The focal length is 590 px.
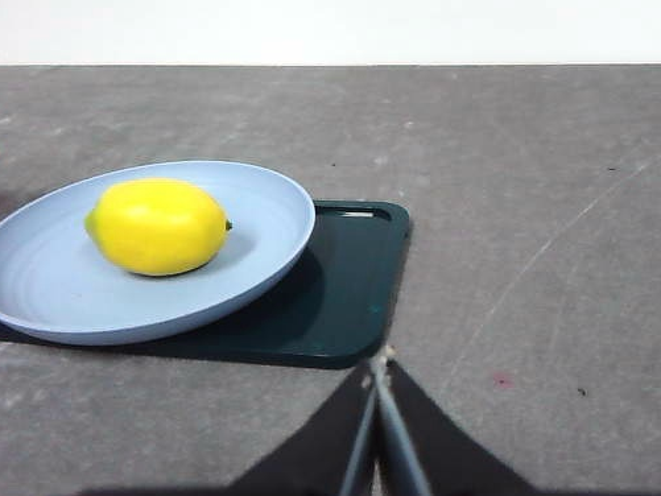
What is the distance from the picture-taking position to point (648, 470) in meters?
0.236

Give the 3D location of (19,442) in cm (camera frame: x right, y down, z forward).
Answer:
(-14.1, 8.9, 28.3)

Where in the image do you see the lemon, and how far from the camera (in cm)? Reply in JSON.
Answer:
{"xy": [157, 227], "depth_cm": 34.1}

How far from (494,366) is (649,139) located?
1.044 feet

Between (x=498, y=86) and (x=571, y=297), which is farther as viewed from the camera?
(x=498, y=86)

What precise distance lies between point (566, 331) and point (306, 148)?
0.998 feet

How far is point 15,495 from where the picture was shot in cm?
25.8

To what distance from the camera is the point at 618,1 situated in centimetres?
64.2

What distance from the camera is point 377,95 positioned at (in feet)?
2.105

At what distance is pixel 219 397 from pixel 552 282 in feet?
0.653

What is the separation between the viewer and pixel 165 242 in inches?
13.49

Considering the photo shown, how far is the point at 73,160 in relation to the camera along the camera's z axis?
0.551 metres

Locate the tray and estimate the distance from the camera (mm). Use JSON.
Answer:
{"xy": [334, 293], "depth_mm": 349}

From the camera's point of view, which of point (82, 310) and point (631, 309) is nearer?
point (631, 309)

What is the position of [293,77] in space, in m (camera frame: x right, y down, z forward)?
(-0.043, -0.203, 0.717)

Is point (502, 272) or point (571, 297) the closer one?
point (571, 297)

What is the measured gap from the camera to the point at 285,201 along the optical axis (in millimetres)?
403

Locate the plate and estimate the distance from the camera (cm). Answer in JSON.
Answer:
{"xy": [24, 290], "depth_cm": 35.7}

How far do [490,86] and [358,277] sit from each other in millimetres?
376

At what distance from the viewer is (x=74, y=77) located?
766 millimetres
